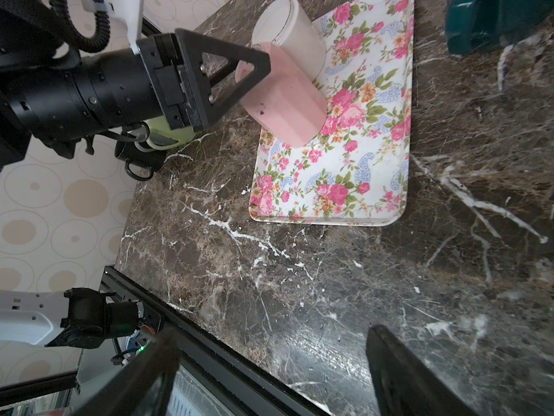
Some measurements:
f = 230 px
### Distance of the point at (355, 52) from the lens, in centimeters?
around 31 cm

### Camera distance of the point at (80, 244), in centimeters?
around 67 cm

### How distant is the point at (337, 307) from the point at (97, 330), in centimeters?
around 43 cm

### Need depth of the point at (97, 330) from the camera. Use centimeters.
around 41 cm

### What distance separates the point at (337, 307) from the camera, in centimeters?
around 26 cm

### camera to the point at (349, 246) distance pls
Use centimeters.
around 26 cm

### What depth does the camera see the point at (48, 288) at, in centimeters?
around 62 cm

### So is the point at (297, 98) further from the camera than 10 cm, would you say?
yes

